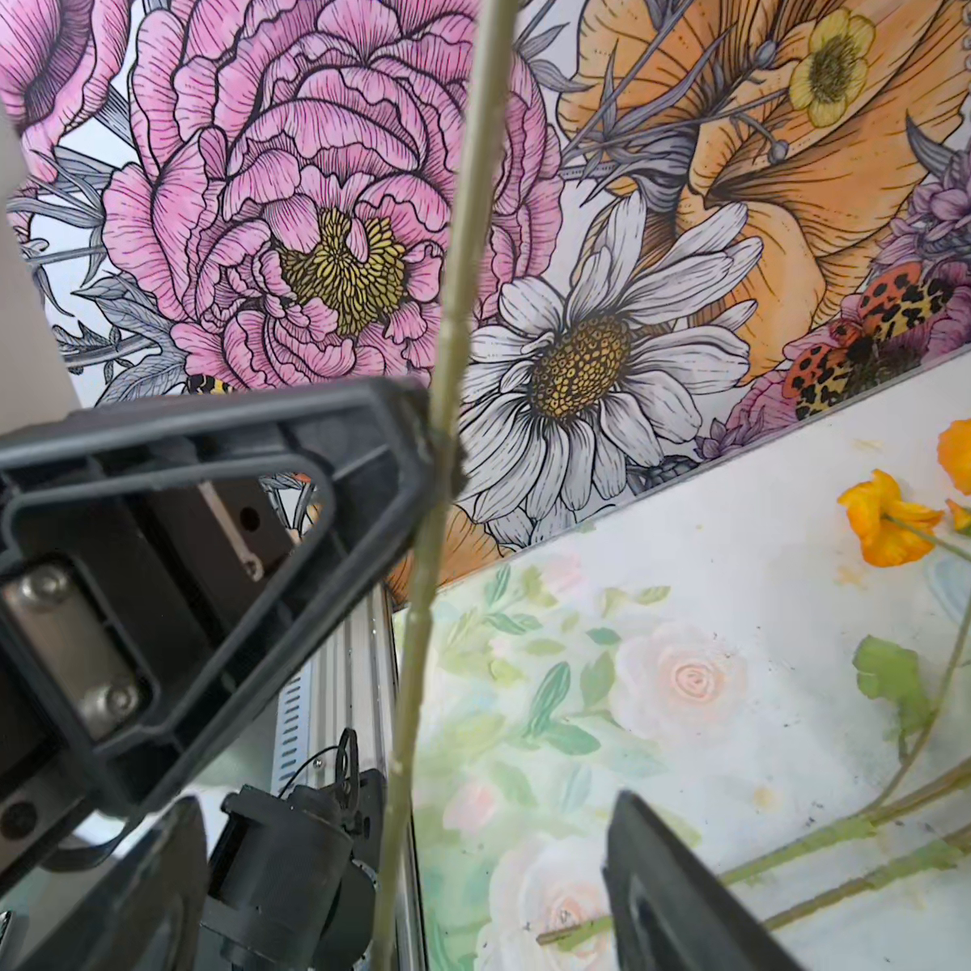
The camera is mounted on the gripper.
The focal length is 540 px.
- In this image, how far are the gripper's fingertips from the pink flower @ 283,204?
- 421 mm
